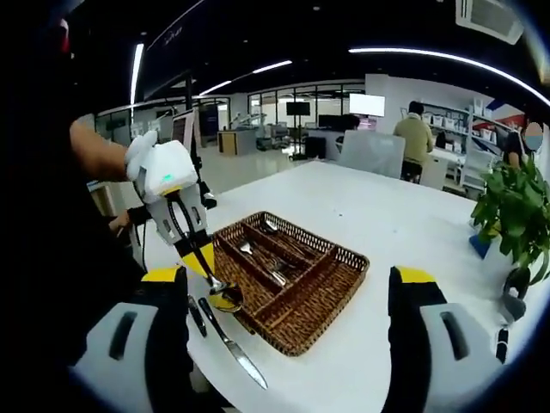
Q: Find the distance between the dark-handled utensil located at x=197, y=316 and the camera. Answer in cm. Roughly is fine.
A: ~25 cm
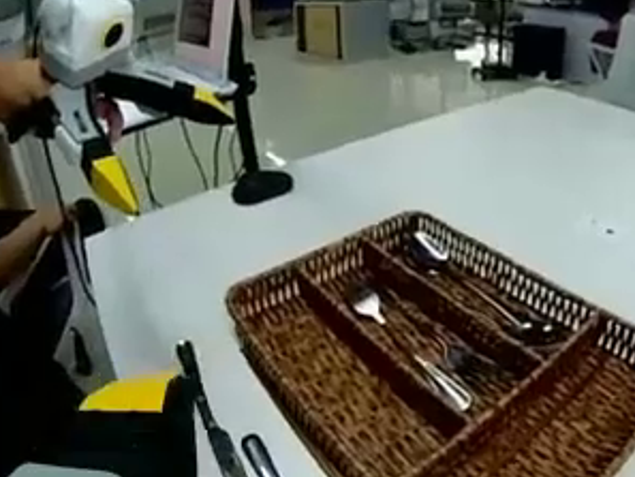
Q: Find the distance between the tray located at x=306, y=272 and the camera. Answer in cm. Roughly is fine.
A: ~48 cm
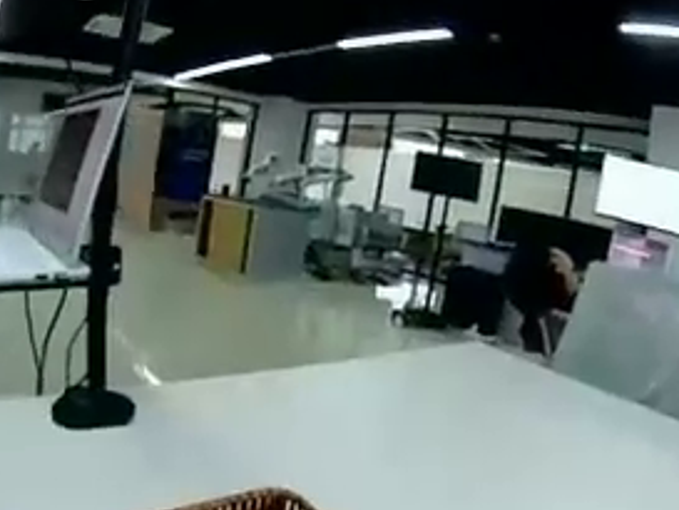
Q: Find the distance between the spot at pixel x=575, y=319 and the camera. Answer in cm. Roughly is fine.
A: ~111 cm
